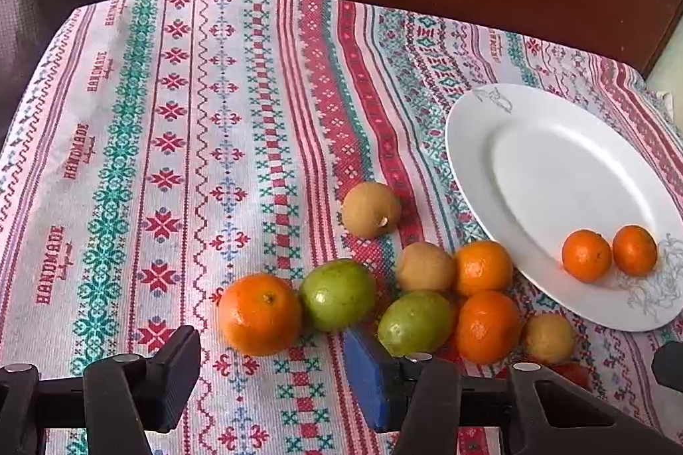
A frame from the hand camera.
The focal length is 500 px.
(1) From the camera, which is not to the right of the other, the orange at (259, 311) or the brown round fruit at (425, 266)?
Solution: the orange
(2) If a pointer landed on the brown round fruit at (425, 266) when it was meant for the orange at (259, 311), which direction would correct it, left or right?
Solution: left
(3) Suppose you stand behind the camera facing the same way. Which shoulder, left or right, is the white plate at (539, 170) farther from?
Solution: left
